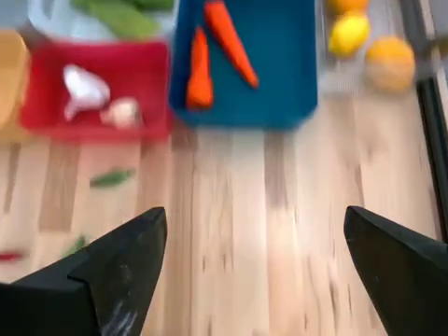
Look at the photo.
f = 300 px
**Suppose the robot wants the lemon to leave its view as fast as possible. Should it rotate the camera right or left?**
left

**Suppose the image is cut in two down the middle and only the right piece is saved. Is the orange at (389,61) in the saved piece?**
yes

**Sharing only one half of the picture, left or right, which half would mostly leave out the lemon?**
left

